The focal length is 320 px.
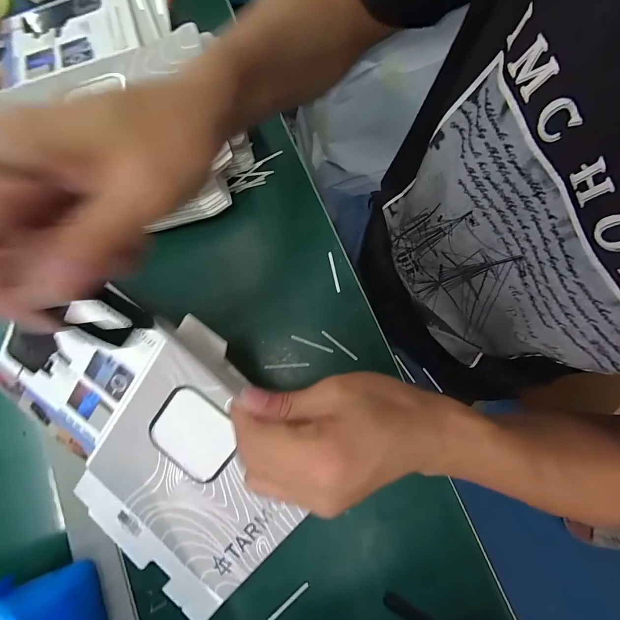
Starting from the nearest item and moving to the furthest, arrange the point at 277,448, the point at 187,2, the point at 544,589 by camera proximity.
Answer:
the point at 277,448, the point at 187,2, the point at 544,589

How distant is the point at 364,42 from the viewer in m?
0.271

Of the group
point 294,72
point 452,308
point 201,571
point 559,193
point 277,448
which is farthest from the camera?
point 452,308

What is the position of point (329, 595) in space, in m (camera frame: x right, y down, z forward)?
(0.017, 0.245, 0.277)

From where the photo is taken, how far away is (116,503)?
281 millimetres

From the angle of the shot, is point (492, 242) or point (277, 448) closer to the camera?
point (277, 448)

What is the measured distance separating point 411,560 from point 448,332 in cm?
21.9

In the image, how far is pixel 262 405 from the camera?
0.183 metres

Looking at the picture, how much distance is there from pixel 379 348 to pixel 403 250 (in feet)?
0.355

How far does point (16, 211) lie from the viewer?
0.370 ft

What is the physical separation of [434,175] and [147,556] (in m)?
0.404

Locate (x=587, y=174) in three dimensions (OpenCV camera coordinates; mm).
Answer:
(141, -69, 164)

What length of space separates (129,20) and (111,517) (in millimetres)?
494

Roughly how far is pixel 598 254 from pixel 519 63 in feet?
0.360

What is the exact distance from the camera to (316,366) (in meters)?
0.321

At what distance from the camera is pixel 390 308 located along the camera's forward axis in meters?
0.465

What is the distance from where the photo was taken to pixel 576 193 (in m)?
0.173

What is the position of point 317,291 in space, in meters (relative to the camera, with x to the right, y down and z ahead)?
(0.008, -0.020, 0.344)

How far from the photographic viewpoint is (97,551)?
0.283 m

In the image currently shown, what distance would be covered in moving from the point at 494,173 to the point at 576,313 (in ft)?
0.336

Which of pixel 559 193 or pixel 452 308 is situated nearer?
pixel 559 193

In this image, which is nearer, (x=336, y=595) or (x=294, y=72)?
(x=294, y=72)

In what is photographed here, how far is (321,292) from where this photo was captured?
1.123 ft
